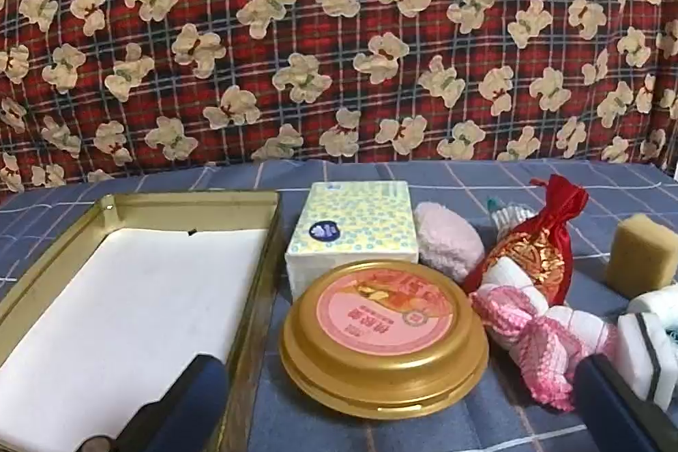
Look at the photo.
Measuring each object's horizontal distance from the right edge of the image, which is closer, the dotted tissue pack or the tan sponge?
the tan sponge
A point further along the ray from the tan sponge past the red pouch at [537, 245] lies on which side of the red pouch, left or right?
left
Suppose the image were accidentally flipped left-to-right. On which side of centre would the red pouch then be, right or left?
left
